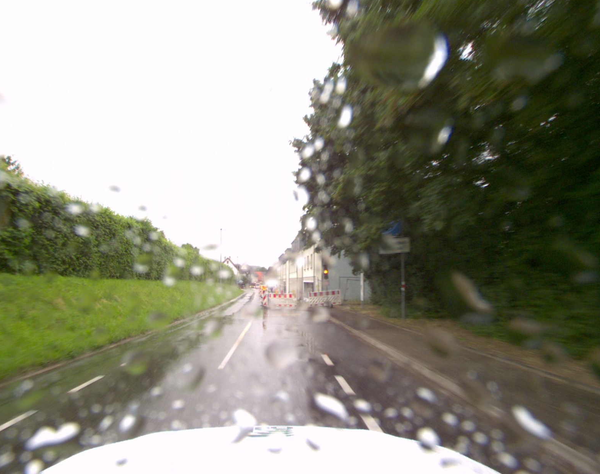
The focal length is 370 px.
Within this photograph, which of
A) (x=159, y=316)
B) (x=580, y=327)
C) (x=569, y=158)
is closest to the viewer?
(x=569, y=158)

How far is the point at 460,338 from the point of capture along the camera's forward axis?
9.15 metres

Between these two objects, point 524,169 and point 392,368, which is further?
point 524,169

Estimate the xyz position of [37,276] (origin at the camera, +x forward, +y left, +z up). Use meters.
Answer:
(12.72, 9.77, -1.42)

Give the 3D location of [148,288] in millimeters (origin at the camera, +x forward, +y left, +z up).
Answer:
(19215, 8319, -2768)

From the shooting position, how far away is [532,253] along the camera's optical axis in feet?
25.4

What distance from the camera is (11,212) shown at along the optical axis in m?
11.8

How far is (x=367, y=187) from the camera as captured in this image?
28.8 ft

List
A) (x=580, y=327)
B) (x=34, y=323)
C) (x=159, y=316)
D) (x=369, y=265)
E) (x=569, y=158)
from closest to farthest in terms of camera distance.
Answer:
(x=569, y=158), (x=580, y=327), (x=34, y=323), (x=159, y=316), (x=369, y=265)

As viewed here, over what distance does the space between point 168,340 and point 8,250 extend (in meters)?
6.45

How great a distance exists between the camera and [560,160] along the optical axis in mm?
6421

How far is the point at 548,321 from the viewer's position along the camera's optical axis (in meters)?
7.67

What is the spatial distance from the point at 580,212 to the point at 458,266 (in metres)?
5.52

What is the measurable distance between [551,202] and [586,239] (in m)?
1.20

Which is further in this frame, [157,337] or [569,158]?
[157,337]

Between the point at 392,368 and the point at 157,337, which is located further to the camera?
the point at 157,337

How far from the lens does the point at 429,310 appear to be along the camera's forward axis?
14.3 meters

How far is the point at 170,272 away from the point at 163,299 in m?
11.4

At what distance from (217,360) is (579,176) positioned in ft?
22.5

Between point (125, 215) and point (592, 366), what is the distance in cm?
2316

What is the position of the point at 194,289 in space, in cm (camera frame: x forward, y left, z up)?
(2944, 879, -430)

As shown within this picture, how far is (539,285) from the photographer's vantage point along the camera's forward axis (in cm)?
784

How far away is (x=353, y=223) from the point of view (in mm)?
19936
